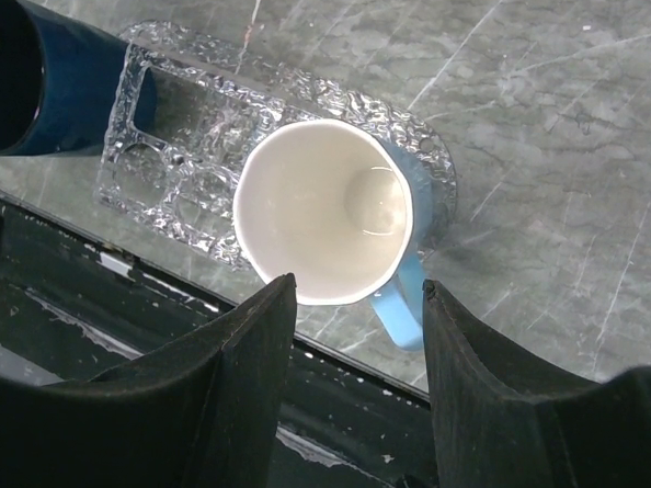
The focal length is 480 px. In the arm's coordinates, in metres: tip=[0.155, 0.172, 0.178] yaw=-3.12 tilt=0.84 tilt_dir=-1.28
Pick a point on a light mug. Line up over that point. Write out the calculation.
Light mug: pixel (332, 196)
Spot straight below the gripper: (398, 263)
Gap right in the picture ≈ -0.061 m
Gap up in the picture ≈ 0.028 m
Picture right, in the arm's axes = (cos(yaw), sin(yaw)) = (cos(-3.12), sin(-3.12)) = (-1.000, -0.022)
Picture up, in the arm's axes = (-sin(yaw), cos(yaw)) = (0.022, -1.000)
Move = gap right × picture right + gap up × picture up = -0.061 × (-1.000, -0.022) + 0.028 × (0.022, -1.000) = (0.062, -0.027) m
Goal = tip + move = (0.155, 0.172) + (0.062, -0.027) = (0.217, 0.145) m
Distance to move = √(0.062² + (-0.027)²) = 0.068 m
Already lined up (within 0.02 m)? 0.068 ≥ 0.02, so no
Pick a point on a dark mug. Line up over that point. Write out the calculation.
Dark mug: pixel (25, 98)
Spot straight below the gripper: (398, 263)
Gap right in the picture ≈ -0.261 m
Gap up in the picture ≈ 0.093 m
Picture right, in the arm's axes = (cos(yaw), sin(yaw)) = (cos(-3.12), sin(-3.12)) = (-1.000, -0.022)
Picture up, in the arm's axes = (-sin(yaw), cos(yaw)) = (0.022, -1.000)
Move = gap right × picture right + gap up × picture up = -0.261 × (-1.000, -0.022) + 0.093 × (0.022, -1.000) = (0.263, -0.087) m
Goal = tip + move = (0.155, 0.172) + (0.263, -0.087) = (0.418, 0.085) m
Distance to move = √(0.263² + (-0.087)²) = 0.277 m
Already lined up (within 0.02 m)? 0.277 ≥ 0.02, so no
